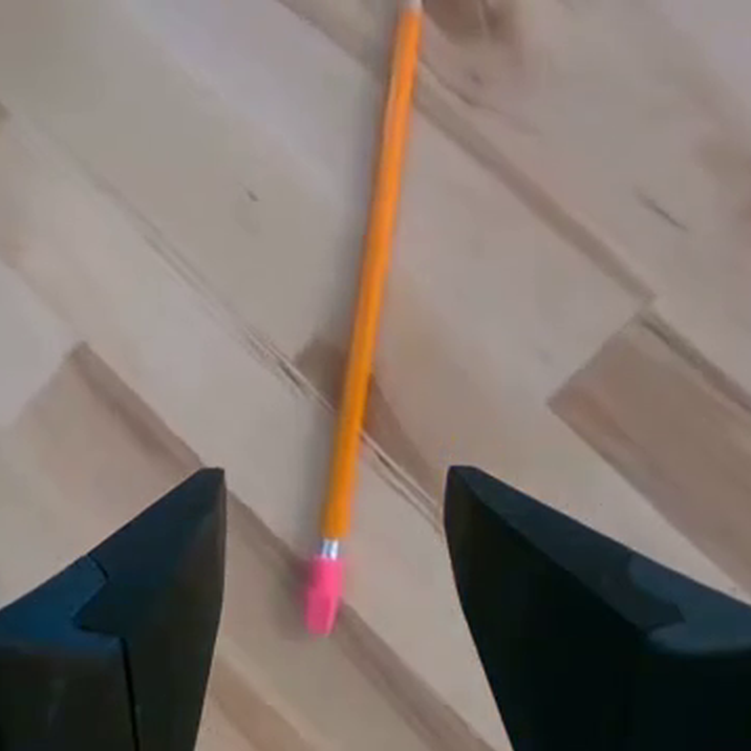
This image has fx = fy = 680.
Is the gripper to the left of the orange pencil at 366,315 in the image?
Yes.
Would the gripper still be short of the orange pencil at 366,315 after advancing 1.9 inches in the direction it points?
Yes.
